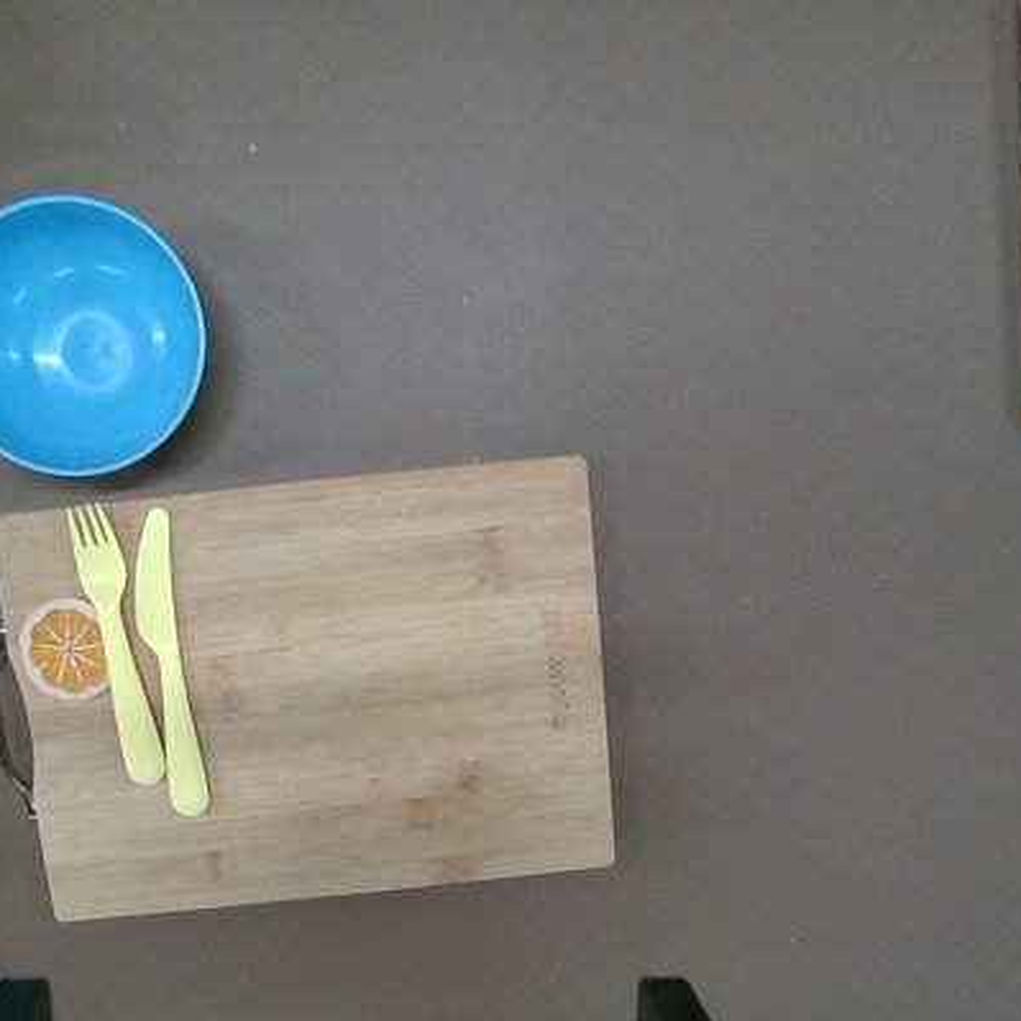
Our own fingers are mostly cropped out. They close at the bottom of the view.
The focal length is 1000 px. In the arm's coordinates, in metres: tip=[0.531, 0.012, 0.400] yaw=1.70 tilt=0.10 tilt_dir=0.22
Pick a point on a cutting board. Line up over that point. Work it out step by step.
Cutting board: pixel (392, 628)
Going straight down, the gripper lands at: (385, 605)
Error right in the image: about 0.004 m
Error up in the image: about -0.013 m
Image right, in the arm's axes = (cos(yaw), sin(yaw)) = (cos(1.70), sin(1.70)) = (-0.129, 0.992)
Image up, in the arm's axes = (-sin(yaw), cos(yaw)) = (-0.992, -0.129)
Move = error right * image right + error up * image up = 0.004 * (-0.129, 0.992) + (-0.013) * (-0.992, -0.129) = (0.012, 0.006) m
Goal = tip + move = (0.531, 0.012) + (0.012, 0.006) = (0.543, 0.018) m
Distance to move = sqrt(0.012^2 + 0.006^2) = 0.013 m
Lined up before the move (within 0.02 m)? 0.013 < 0.02, so yes
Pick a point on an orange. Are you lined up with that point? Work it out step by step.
Orange: pixel (62, 651)
Going straight down, the gripper lands at: (385, 605)
Error right in the image: about -0.178 m
Error up in the image: about -0.021 m
Image right, in the arm's axes = (cos(yaw), sin(yaw)) = (cos(1.70), sin(1.70)) = (-0.129, 0.992)
Image up, in the arm's axes = (-sin(yaw), cos(yaw)) = (-0.992, -0.129)
Move = error right * image right + error up * image up = -0.178 * (-0.129, 0.992) + (-0.021) * (-0.992, -0.129) = (0.044, -0.174) m
Goal = tip + move = (0.531, 0.012) + (0.044, -0.174) = (0.575, -0.162) m
Distance to move = sqrt(0.044^2 + (-0.174)^2) = 0.179 m
Lined up (within 0.02 m)? 0.179 >= 0.02, so no
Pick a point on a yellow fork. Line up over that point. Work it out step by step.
Yellow fork: pixel (103, 569)
Going straight down, the gripper lands at: (385, 605)
Error right in the image: about -0.152 m
Error up in the image: about 0.024 m
Image right, in the arm's axes = (cos(yaw), sin(yaw)) = (cos(1.70), sin(1.70)) = (-0.129, 0.992)
Image up, in the arm's axes = (-sin(yaw), cos(yaw)) = (-0.992, -0.129)
Move = error right * image right + error up * image up = -0.152 * (-0.129, 0.992) + 0.024 * (-0.992, -0.129) = (-0.004, -0.154) m
Goal = tip + move = (0.531, 0.012) + (-0.004, -0.154) = (0.527, -0.142) m
Distance to move = sqrt((-0.004)^2 + (-0.154)^2) = 0.154 m
Lined up before the move (within 0.02 m)? 0.154 >= 0.02, so no
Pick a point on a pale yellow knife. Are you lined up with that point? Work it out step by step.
Pale yellow knife: pixel (154, 569)
Going straight down, the gripper lands at: (385, 605)
Error right in the image: about -0.125 m
Error up in the image: about 0.022 m
Image right, in the arm's axes = (cos(yaw), sin(yaw)) = (cos(1.70), sin(1.70)) = (-0.129, 0.992)
Image up, in the arm's axes = (-sin(yaw), cos(yaw)) = (-0.992, -0.129)
Move = error right * image right + error up * image up = -0.125 * (-0.129, 0.992) + 0.022 * (-0.992, -0.129) = (-0.006, -0.127) m
Goal = tip + move = (0.531, 0.012) + (-0.006, -0.127) = (0.525, -0.115) m
Distance to move = sqrt((-0.006)^2 + (-0.127)^2) = 0.127 m
Lined up (within 0.02 m)? 0.127 >= 0.02, so no
